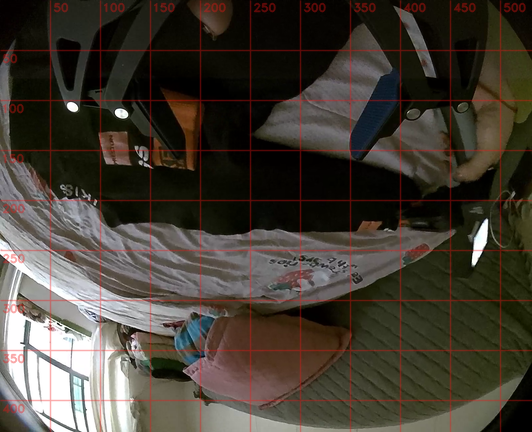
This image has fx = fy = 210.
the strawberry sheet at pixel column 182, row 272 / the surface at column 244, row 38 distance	16.5 inches
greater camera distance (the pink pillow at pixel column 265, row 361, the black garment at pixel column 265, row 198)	The pink pillow
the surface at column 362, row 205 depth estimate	10.6 inches
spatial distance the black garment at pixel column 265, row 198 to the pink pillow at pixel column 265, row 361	20.6 inches
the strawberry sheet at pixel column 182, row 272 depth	15.6 inches
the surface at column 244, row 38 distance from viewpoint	4.1 inches
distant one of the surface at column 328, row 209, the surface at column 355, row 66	The surface at column 328, row 209
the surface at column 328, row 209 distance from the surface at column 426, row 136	6.5 inches
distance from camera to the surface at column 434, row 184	9.2 inches
